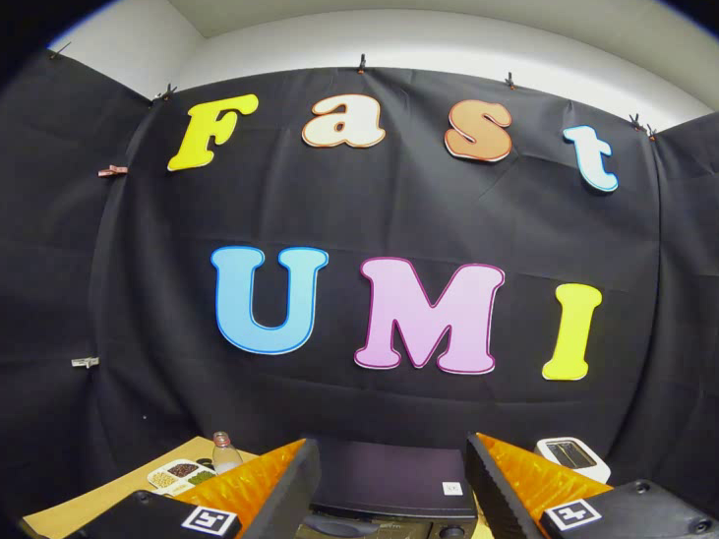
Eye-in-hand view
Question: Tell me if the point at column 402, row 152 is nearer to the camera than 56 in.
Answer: yep

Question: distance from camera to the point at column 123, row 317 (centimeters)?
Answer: 84.3 cm.

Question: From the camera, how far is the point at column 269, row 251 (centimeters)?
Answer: About 83.2 cm from the camera.

